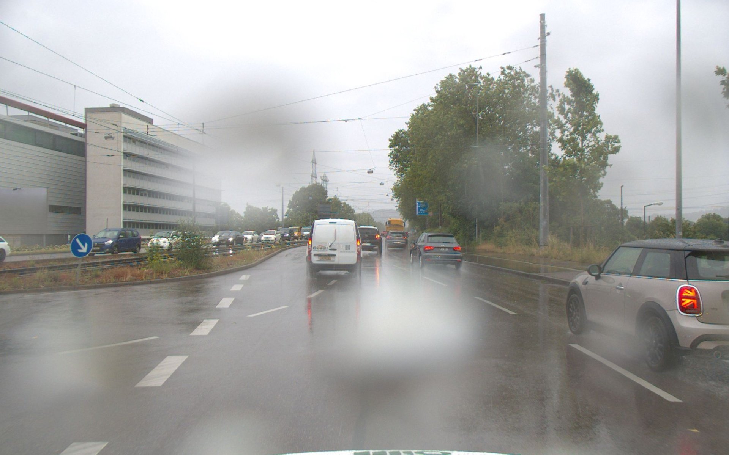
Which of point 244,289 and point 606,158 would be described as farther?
point 606,158

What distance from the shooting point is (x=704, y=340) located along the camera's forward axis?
6046 millimetres

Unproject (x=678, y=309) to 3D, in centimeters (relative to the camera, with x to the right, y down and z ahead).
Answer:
(319, 84, 634)

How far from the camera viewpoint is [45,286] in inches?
576

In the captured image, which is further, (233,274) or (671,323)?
(233,274)

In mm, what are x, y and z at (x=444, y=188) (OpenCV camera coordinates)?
(6100, -2784, 50426)

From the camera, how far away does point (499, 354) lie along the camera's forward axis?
301 inches

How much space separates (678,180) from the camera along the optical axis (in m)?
19.8

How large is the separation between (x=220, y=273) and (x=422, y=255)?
8.51 m

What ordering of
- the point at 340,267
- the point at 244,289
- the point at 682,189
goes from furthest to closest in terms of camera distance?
the point at 682,189 → the point at 340,267 → the point at 244,289

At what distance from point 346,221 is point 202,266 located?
190 inches

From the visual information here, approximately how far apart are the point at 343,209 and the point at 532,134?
109 feet

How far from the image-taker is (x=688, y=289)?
20.9 feet

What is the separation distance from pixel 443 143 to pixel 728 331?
1677 inches

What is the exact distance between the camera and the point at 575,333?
9068 mm

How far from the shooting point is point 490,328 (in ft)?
31.4

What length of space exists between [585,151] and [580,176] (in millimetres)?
1295

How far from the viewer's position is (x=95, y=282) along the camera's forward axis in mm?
15364

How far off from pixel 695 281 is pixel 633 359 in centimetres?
151

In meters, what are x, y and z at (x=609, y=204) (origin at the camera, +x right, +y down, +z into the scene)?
(18.03, -1.37, 46.24)

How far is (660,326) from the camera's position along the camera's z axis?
22.5 feet

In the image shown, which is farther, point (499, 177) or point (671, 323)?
point (499, 177)

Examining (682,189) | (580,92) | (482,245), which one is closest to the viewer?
(682,189)
